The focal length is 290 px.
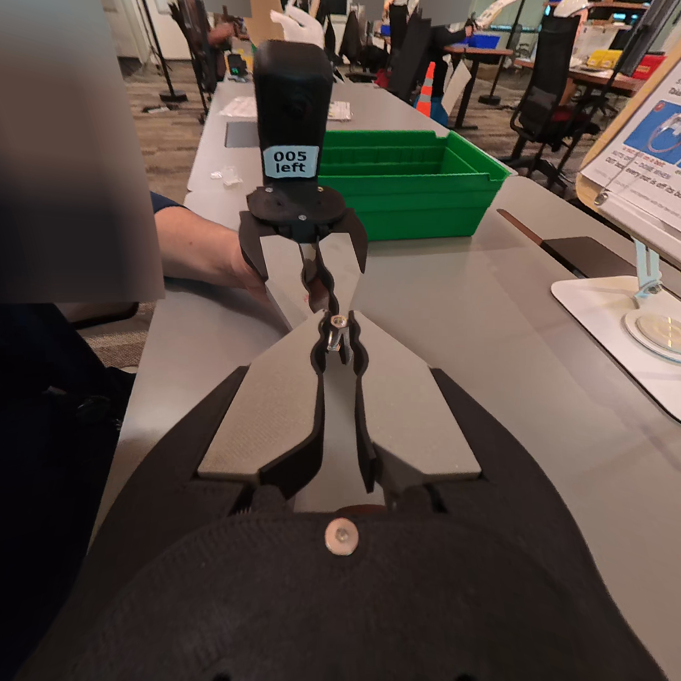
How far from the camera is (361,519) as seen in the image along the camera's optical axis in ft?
0.17

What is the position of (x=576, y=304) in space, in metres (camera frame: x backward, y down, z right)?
(-0.376, -0.047, 0.311)

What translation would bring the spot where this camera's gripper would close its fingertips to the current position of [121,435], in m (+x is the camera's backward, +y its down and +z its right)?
(-0.090, 0.095, -0.186)

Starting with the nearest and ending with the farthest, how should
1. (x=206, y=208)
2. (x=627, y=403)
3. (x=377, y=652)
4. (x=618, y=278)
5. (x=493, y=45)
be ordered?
(x=377, y=652) < (x=627, y=403) < (x=618, y=278) < (x=206, y=208) < (x=493, y=45)

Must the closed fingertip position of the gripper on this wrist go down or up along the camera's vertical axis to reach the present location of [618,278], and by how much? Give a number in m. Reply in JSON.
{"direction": "up", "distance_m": 0.076}

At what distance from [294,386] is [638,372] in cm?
39.9

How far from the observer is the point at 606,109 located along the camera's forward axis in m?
3.33

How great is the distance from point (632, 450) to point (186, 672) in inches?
14.08

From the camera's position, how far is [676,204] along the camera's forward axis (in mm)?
252

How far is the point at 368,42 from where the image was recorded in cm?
461.3

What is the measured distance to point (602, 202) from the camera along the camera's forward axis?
0.966 ft

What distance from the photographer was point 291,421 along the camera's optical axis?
76mm

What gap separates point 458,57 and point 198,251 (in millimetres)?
4981

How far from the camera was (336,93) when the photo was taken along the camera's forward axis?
4.093ft

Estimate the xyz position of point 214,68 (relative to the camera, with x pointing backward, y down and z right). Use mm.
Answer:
(-2352, -2241, -1038)

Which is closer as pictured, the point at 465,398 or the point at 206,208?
the point at 465,398

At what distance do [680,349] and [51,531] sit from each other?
2.124 ft

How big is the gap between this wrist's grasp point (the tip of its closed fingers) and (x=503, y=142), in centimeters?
452.8

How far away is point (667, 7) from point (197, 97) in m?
4.94

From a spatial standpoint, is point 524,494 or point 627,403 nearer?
point 524,494

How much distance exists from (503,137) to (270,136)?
4.67 metres

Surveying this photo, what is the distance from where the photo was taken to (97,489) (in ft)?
0.91

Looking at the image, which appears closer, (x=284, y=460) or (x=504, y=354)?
(x=284, y=460)

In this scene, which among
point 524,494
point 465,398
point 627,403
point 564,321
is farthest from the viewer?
point 564,321

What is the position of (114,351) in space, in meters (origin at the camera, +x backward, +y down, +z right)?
(-1.207, 0.047, -0.957)

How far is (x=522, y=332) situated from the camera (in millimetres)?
343

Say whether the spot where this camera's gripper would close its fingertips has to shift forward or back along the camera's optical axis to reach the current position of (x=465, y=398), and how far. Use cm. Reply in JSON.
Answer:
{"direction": "back", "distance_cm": 6.9}
